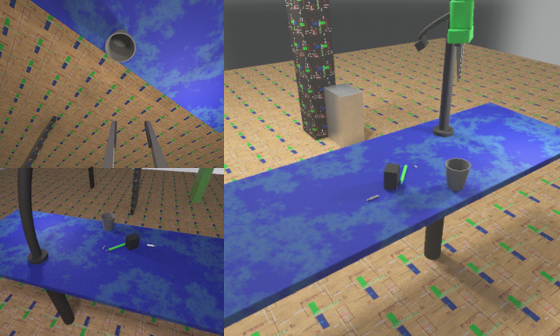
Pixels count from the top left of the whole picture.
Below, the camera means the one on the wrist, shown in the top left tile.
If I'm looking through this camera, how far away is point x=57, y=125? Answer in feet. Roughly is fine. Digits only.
6
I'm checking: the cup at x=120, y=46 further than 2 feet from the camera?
no
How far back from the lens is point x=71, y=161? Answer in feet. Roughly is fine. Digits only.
8
